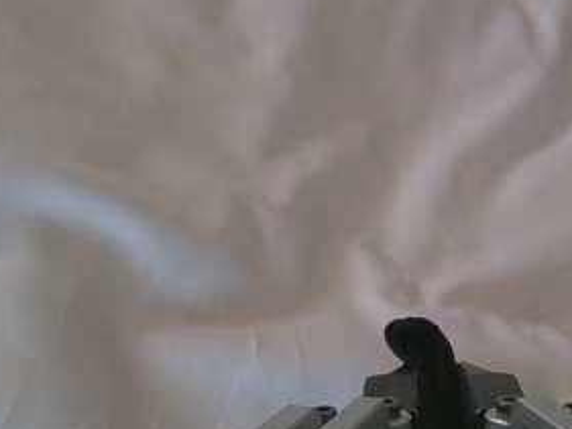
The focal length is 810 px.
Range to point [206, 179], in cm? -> Point [206, 179] sits about 27.8cm away.
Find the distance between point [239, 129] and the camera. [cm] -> About 30.9cm.
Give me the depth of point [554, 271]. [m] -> 0.329m or so.
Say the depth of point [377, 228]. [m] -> Roughly 0.312m.
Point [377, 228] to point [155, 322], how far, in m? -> roughly 0.114m
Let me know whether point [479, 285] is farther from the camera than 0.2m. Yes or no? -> yes
